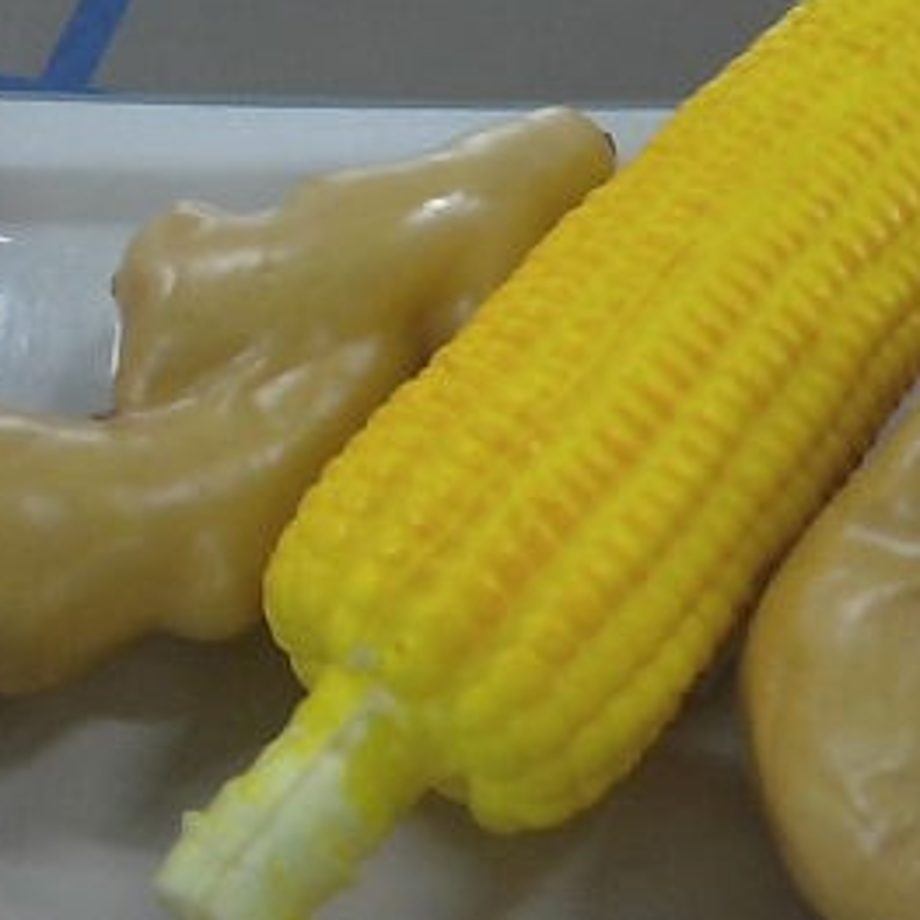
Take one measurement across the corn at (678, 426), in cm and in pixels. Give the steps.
Real size ≈ 4.8 cm
Endpoints: (504, 287), (799, 523)
Size in pixels = √((799 - 504)² + (523 - 287)²) = 378 px
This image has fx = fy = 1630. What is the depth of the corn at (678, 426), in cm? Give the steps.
Distance from the camera = focal length · real size / size in pixels = 1630 · 4.8 / 378 = 20.7 cm
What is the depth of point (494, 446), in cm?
19.6
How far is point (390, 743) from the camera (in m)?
0.190
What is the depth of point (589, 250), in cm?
21.4
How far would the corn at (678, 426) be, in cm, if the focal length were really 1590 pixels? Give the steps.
Distance from the camera = focal length · real size / size in pixels = 1590 · 4.8 / 378 = 20.2 cm
